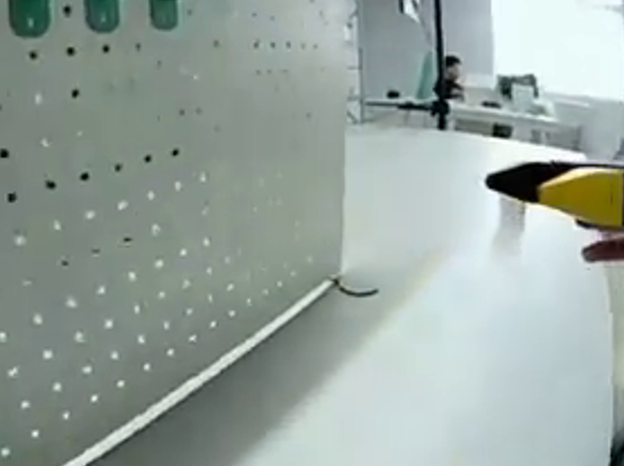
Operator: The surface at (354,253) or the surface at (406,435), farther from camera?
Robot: The surface at (354,253).
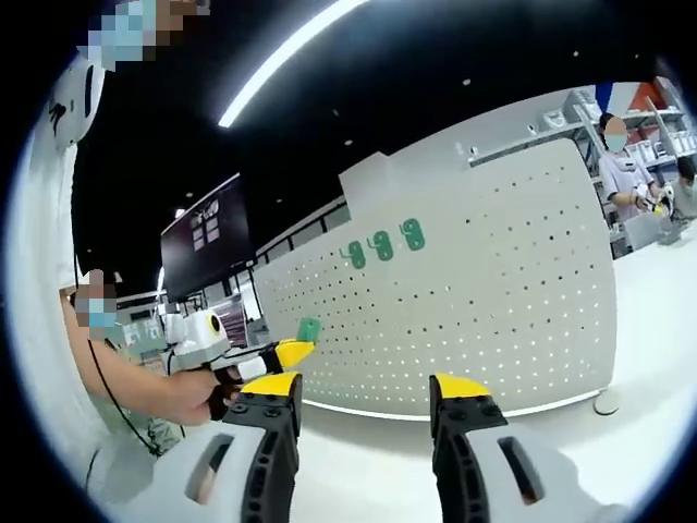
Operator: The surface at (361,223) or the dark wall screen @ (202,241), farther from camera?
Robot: The dark wall screen @ (202,241).
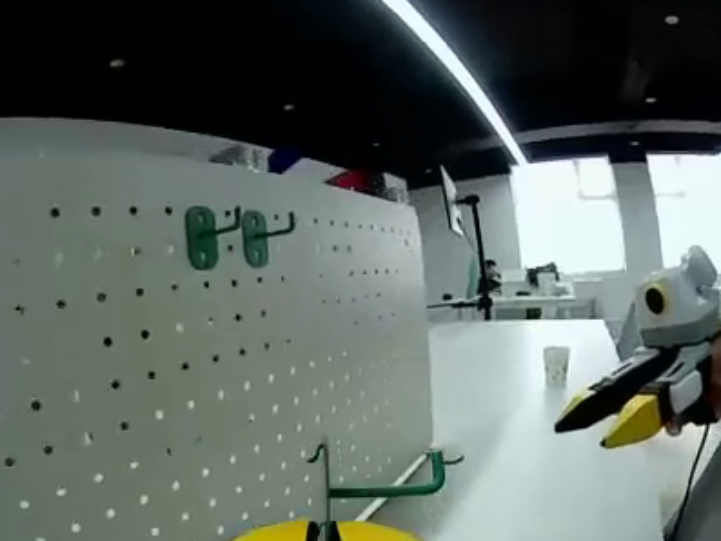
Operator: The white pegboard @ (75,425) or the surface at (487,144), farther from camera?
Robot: The surface at (487,144).
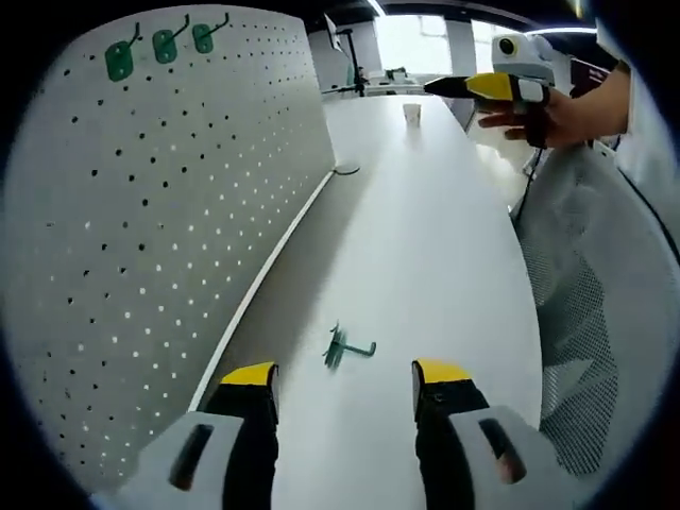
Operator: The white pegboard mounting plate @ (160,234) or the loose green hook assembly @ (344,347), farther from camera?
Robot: The loose green hook assembly.
